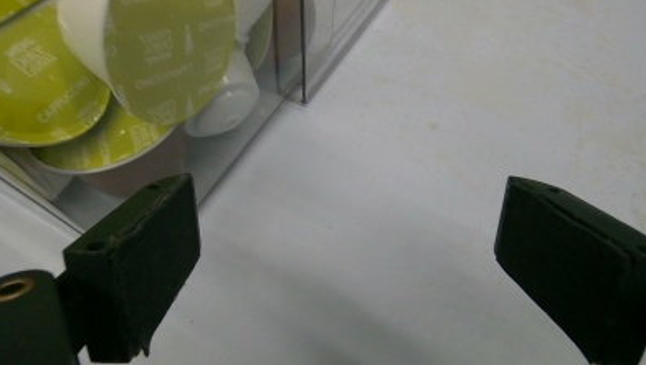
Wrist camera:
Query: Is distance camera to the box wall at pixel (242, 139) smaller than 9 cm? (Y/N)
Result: N
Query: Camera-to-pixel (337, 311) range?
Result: 13.6 cm
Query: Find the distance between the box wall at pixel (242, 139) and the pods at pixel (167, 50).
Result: 7.1 cm
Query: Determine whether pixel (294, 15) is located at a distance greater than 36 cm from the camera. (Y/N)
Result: N
